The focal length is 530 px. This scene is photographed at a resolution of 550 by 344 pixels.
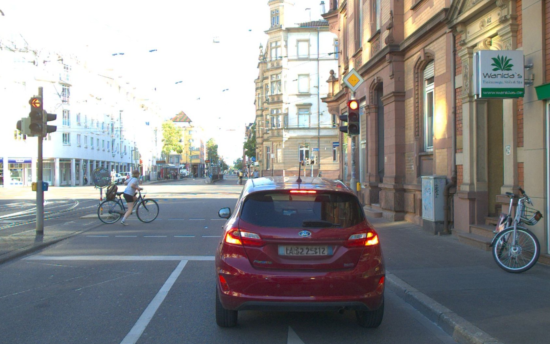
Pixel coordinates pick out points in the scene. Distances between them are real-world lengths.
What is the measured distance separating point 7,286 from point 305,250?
4.52m

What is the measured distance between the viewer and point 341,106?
24455 mm

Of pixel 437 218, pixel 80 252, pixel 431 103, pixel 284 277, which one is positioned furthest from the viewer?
pixel 431 103

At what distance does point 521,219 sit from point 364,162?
1280 centimetres

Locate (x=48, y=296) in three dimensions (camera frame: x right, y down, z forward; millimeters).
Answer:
(-2804, 1466, 6576)

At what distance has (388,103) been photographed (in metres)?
15.9

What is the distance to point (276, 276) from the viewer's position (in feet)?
15.7

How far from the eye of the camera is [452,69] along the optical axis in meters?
11.9

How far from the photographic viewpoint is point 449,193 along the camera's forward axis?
38.5 ft

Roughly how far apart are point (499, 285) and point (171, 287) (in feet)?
14.0

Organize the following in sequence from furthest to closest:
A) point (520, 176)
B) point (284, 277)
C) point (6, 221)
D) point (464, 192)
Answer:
point (6, 221), point (464, 192), point (520, 176), point (284, 277)

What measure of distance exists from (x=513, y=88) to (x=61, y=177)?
7216 centimetres

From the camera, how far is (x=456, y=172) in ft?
38.5

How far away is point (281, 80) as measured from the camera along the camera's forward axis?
206 feet

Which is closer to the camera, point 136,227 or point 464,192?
point 464,192

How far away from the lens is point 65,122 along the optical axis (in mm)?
67859

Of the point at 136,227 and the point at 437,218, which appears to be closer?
the point at 437,218

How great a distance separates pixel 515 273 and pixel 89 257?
23.2 ft

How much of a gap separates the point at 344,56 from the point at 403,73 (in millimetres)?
8992

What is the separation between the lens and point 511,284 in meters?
6.79

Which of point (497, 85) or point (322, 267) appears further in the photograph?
point (497, 85)

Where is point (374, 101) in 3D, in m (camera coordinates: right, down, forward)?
(3.39, -2.28, 18.04)

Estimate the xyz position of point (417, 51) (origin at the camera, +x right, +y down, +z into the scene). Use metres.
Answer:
(3.81, -3.08, 14.25)
